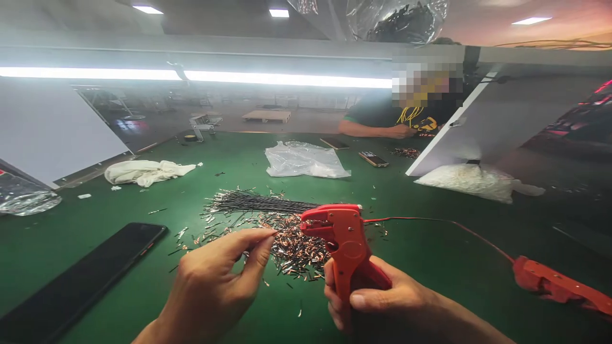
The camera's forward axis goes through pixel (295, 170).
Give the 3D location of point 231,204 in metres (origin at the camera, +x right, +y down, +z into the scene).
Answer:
(-0.148, 0.103, 0.349)

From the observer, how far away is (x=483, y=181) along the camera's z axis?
0.377m

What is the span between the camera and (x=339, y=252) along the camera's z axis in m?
0.165

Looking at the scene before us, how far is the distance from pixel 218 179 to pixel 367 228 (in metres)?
0.418

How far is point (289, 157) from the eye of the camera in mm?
508

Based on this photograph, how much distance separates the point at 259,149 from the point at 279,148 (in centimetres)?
13.3

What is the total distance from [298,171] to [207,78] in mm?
342

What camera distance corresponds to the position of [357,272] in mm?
161

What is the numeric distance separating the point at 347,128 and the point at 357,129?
0.203ft

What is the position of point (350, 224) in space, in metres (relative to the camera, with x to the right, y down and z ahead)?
(0.060, 0.080, 0.167)

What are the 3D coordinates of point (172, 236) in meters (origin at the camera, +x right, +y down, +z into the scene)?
(-0.228, 0.163, 0.279)

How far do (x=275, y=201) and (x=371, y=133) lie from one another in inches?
28.98

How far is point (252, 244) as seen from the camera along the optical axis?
142 millimetres

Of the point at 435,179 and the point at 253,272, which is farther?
the point at 435,179

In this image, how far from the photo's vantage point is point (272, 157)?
1.620ft

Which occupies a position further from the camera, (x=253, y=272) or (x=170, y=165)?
(x=170, y=165)

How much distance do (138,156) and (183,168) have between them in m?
0.259

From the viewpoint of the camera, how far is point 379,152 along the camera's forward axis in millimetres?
653

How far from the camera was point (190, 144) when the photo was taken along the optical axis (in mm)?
662

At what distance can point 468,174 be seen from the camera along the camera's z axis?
396mm
